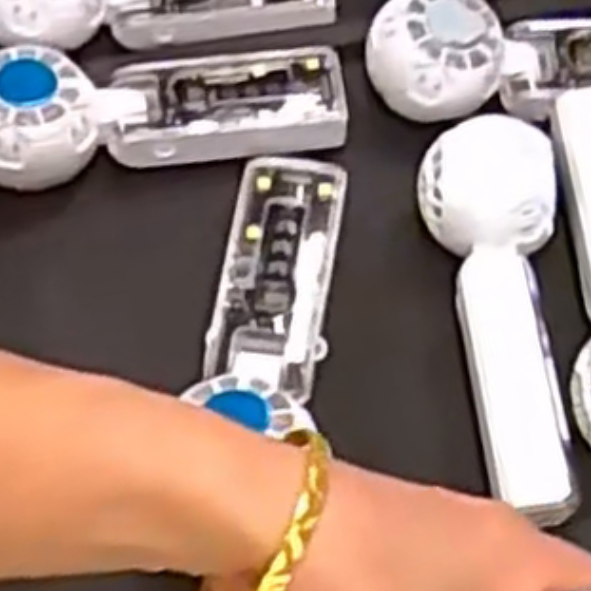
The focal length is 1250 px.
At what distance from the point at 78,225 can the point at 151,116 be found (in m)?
0.060

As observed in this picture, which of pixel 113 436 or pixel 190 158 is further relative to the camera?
pixel 190 158

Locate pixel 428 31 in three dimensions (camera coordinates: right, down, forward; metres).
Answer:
(0.060, -0.120, 0.558)

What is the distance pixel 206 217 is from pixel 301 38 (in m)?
0.114

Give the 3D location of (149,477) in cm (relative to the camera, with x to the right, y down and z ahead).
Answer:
(-3.7, 4.7, 33.5)

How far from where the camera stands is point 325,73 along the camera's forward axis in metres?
0.593

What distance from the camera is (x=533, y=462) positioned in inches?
19.02

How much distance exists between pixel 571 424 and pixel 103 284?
0.704 feet

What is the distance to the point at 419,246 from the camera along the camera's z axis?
1.861 ft

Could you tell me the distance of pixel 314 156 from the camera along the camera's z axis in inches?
22.84

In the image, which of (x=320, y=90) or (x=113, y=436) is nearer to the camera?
(x=113, y=436)

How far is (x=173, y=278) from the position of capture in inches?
21.94

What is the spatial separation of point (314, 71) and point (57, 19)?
12.4cm

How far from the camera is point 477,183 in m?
0.526

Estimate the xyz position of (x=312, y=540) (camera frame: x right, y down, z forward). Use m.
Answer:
(0.005, 0.063, 0.334)

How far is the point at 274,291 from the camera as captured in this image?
541mm

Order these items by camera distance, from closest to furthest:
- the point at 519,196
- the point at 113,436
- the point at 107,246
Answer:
the point at 113,436, the point at 519,196, the point at 107,246

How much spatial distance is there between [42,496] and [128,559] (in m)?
0.033

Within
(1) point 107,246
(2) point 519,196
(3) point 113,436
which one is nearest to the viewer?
(3) point 113,436

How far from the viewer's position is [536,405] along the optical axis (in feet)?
1.628

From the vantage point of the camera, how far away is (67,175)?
0.585 meters

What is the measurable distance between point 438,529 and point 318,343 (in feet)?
0.602
